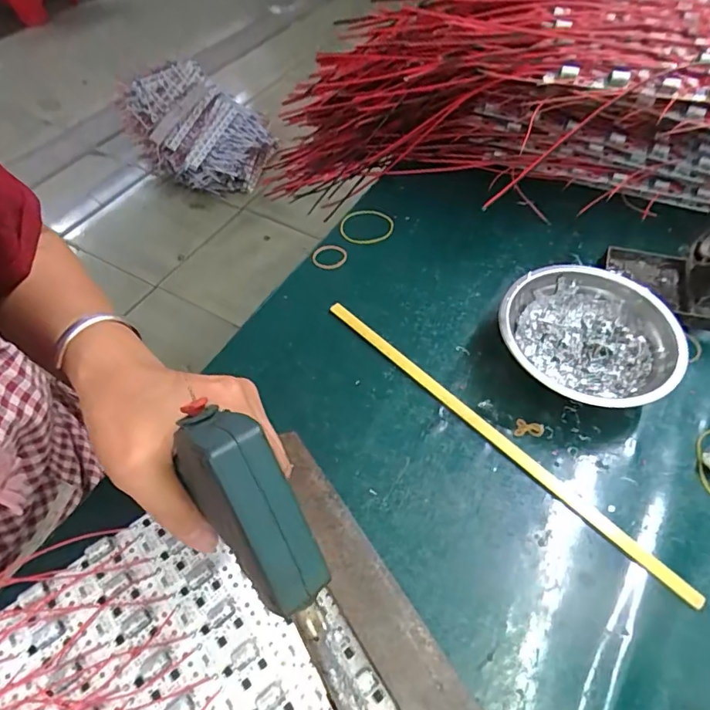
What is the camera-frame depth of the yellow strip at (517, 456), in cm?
35.3
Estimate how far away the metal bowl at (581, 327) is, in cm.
37.1
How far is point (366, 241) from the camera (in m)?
0.471
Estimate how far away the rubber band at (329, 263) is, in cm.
45.0
